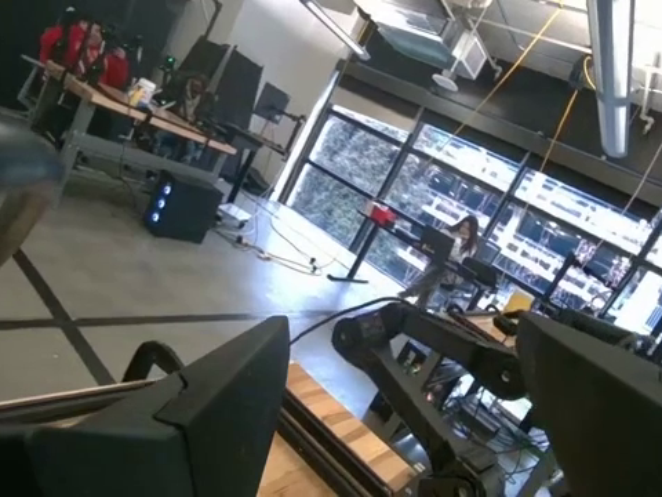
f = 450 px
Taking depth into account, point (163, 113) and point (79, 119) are 54 cm apart.
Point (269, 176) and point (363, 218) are 119 cm apart.
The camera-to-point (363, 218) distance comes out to 509 cm.
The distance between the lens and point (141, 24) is 380 cm.
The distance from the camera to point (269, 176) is 525 cm.
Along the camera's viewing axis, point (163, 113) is 337 cm out.
